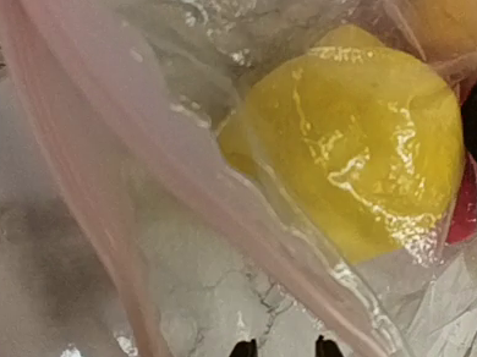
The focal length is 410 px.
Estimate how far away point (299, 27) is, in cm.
16.9
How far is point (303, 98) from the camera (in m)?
0.104
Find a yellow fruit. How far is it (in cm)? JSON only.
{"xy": [352, 122], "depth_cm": 10.0}
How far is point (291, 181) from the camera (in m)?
0.106
